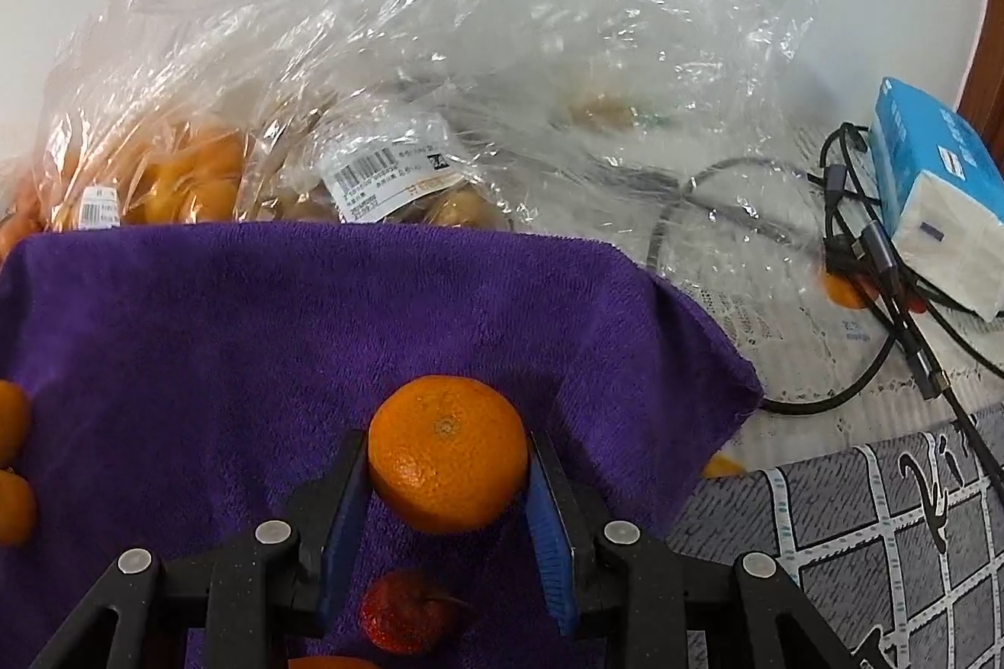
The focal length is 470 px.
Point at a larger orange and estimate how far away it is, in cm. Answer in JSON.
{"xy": [448, 443], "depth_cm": 9.7}
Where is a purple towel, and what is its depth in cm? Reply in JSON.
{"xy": [194, 371], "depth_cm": 16.4}
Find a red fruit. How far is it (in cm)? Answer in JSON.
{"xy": [406, 612], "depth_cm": 9.4}
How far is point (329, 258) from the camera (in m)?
0.154
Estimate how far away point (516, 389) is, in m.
0.138
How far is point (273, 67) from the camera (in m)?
0.201
